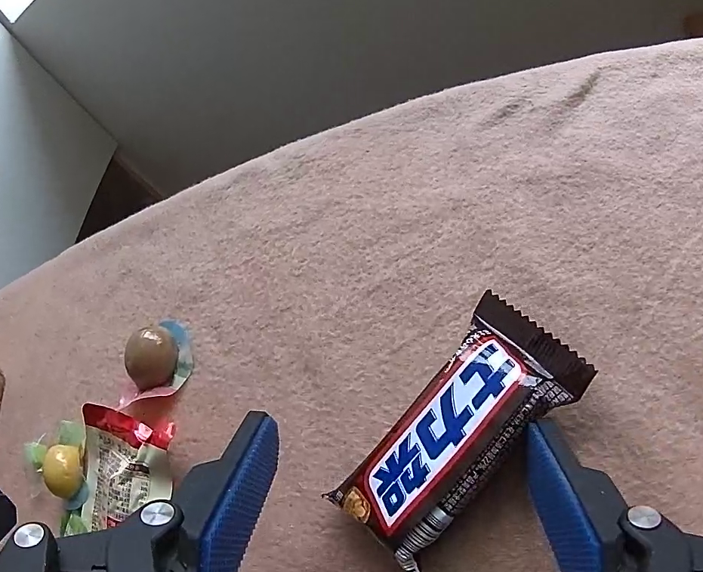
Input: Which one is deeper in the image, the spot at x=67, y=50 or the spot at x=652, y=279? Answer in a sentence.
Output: Of the spot at x=652, y=279 and the spot at x=67, y=50, the one farther from the camera is the spot at x=67, y=50.
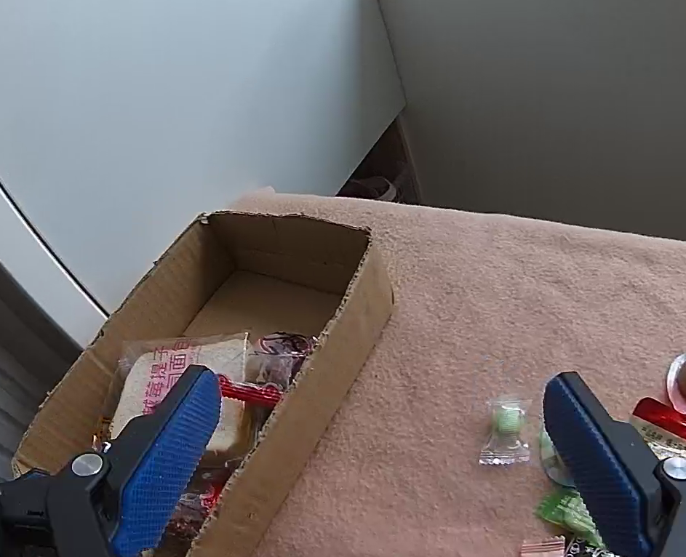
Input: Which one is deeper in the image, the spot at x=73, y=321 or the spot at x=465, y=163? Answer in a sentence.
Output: Of the spot at x=465, y=163 and the spot at x=73, y=321, the one farther from the camera is the spot at x=465, y=163.
